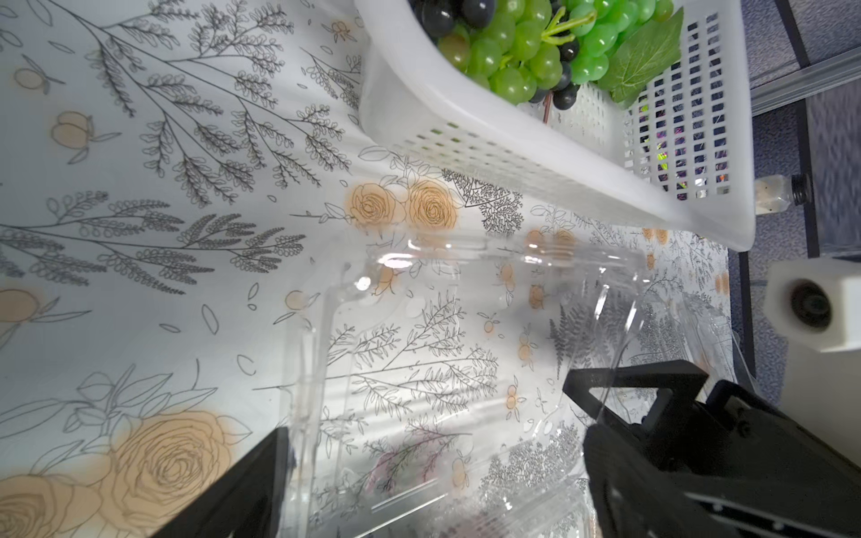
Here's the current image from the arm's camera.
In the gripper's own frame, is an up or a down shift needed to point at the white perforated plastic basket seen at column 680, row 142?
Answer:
For pointing at the white perforated plastic basket seen at column 680, row 142, the required vertical shift in the gripper's own frame is up.
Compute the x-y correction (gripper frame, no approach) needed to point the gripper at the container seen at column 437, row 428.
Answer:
To center the container seen at column 437, row 428 on the tool axis, the gripper moves 0.002 m to the right and 0.085 m down.
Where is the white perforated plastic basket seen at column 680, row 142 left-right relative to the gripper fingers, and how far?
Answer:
The left-right offset of the white perforated plastic basket seen at column 680, row 142 with respect to the end effector is 0.234 m to the right.
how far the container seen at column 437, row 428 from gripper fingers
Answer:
The straight-line distance between the gripper tips and the container seen at column 437, row 428 is 0.108 m.
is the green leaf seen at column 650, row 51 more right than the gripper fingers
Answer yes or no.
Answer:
Yes
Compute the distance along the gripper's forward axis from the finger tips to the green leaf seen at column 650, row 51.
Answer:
Along the gripper's pointing direction, the green leaf seen at column 650, row 51 lies ahead of the fingertips by 0.251 m.
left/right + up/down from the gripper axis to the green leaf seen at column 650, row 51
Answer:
The alignment correction needed for the green leaf seen at column 650, row 51 in the gripper's frame is 0.187 m to the right and 0.126 m up.
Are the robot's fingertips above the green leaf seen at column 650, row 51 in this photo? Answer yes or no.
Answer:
No.
